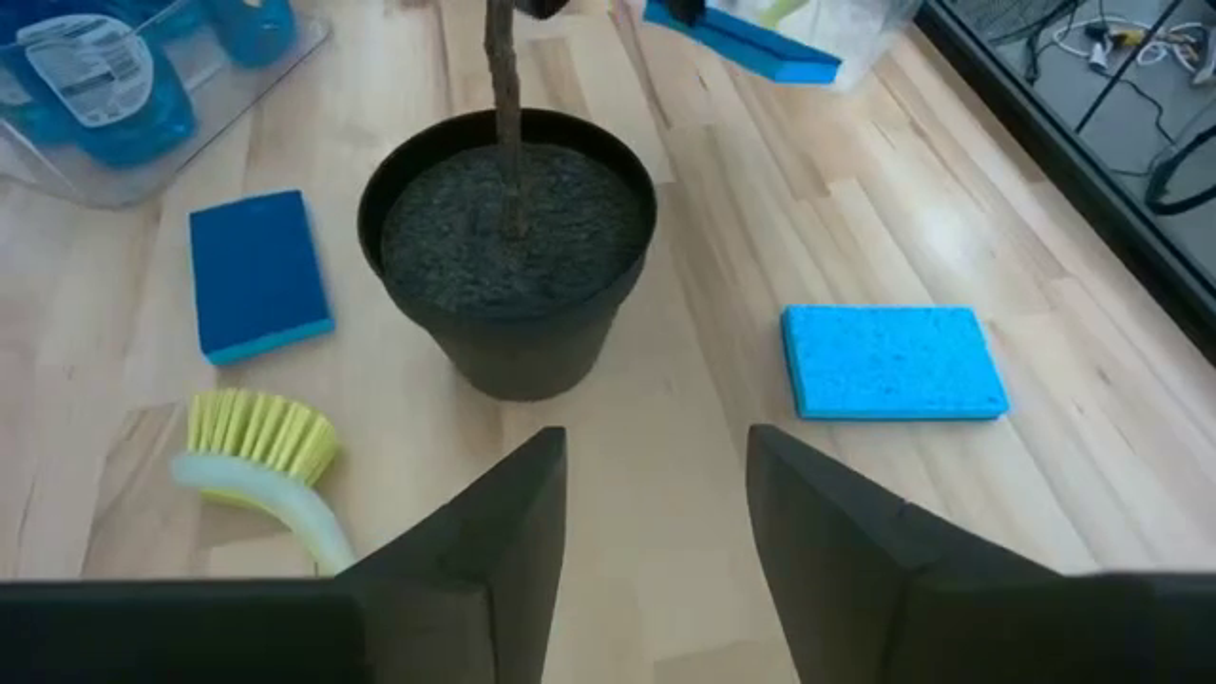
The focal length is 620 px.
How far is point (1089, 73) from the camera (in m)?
1.899
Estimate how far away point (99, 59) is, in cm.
34.5
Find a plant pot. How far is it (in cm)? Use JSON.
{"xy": [525, 358], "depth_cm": 25.4}
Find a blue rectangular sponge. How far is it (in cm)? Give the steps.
Location: (888, 361)
Edges: (787, 362), (992, 362)
Apparent span = 992 - 787 = 205 px
Actual span ~ 10.5 cm
Distance = focal length * actual span / apparent span = 620 * 10.5 / 205 = 31.8 cm
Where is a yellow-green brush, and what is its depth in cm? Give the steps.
Location: (259, 455)
Edges: (256, 508), (316, 411)
Apparent span = sqrt((316 - 256)**2 + (508 - 411)**2) = 114 px
Actual span ~ 4.6 cm
Distance = focal length * actual span / apparent span = 620 * 4.6 / 114 = 25.0 cm
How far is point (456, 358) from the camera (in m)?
0.274
